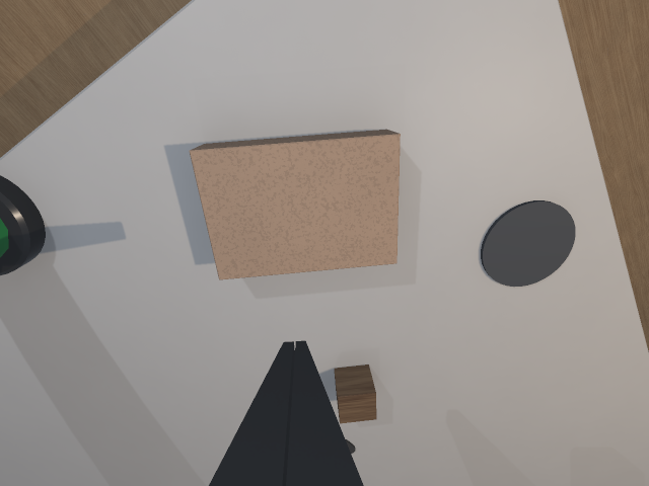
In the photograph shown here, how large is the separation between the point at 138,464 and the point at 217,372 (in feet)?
0.613

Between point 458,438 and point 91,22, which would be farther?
point 91,22

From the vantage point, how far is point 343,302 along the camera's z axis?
1.075ft

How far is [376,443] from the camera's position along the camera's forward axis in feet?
1.378

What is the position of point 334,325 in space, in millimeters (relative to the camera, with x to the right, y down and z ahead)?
(10, 86, 339)

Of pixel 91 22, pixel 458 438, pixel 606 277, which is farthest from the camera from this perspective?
pixel 91 22

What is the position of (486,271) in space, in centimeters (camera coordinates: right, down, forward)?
(16.1, 2.9, 32.2)

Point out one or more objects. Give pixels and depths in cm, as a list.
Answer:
- box (300,201): 24.1 cm
- cube (355,394): 32.8 cm
- coaster (527,243): 30.9 cm

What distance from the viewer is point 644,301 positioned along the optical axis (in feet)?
3.903

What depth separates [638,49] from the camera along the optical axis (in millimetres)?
846

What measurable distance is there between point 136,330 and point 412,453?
1.237 feet

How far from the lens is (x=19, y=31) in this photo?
0.747 meters

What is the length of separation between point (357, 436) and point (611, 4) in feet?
3.741

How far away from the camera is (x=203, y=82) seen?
0.241m

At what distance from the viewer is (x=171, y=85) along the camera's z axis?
0.240m

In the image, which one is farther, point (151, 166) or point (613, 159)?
point (613, 159)

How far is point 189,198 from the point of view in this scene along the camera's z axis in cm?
27.5
